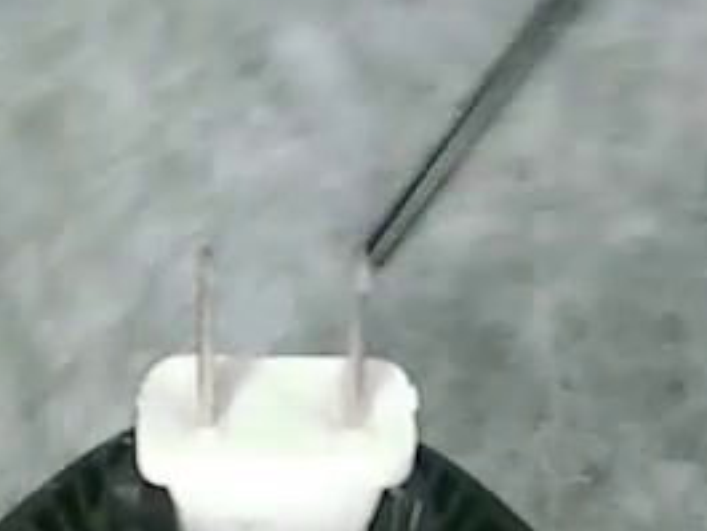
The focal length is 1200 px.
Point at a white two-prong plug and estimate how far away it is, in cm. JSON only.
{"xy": [276, 452], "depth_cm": 10.9}
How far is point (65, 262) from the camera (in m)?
0.158
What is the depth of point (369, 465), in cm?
11.0
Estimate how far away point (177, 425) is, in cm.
11.1
